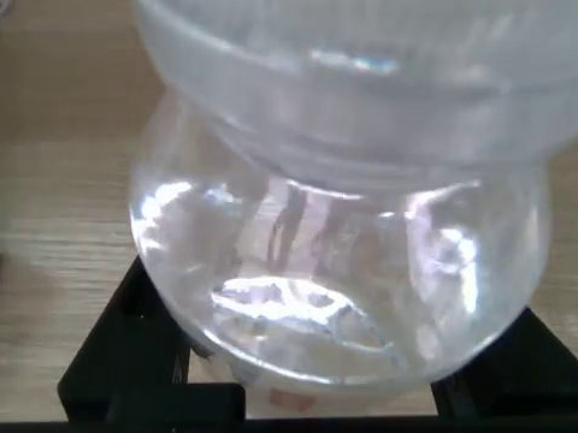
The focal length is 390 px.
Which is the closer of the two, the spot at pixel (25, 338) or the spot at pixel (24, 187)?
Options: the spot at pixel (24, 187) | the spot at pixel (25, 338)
the spot at pixel (25, 338)
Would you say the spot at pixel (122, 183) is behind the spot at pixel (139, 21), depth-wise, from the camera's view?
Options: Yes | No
No
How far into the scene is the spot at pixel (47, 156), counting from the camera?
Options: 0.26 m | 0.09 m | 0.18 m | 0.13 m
0.26 m
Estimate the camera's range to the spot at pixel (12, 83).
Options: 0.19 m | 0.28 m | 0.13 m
0.28 m
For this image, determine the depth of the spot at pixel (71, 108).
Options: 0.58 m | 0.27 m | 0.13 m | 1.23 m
0.27 m
